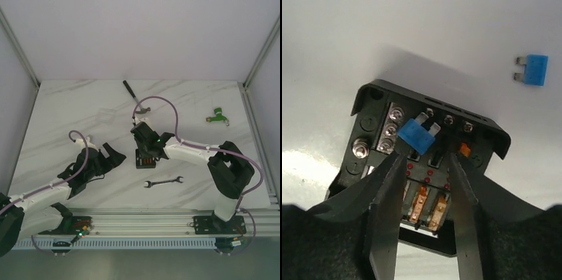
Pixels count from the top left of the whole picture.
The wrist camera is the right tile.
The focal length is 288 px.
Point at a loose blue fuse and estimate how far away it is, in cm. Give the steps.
Position in the image: (533, 68)
Opposite edges: (528, 85), (532, 54)
Size in the image = √((532 - 528)² + (85 - 54)²) = 31 px
Real size ≈ 1.9 cm
Depth = focal length · real size / size in the image = 288 · 1.9 / 31 = 17.7 cm
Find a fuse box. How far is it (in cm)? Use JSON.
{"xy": [441, 127], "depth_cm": 16.4}
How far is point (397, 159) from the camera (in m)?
0.127
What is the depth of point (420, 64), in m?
0.179
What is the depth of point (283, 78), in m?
0.179
